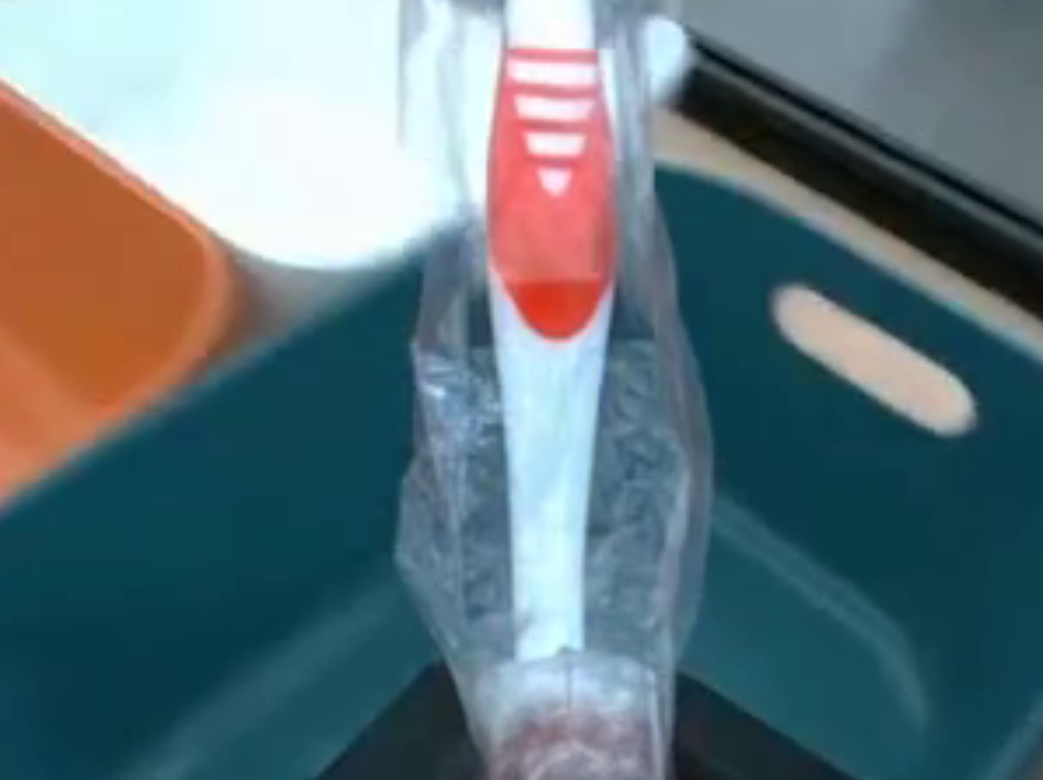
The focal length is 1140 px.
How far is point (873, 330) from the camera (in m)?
0.25
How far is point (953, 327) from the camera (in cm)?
22.4
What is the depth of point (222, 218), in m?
0.35
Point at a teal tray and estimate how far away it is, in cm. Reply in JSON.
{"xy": [145, 645], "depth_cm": 22.0}
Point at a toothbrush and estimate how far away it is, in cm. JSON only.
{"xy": [544, 271], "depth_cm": 11.4}
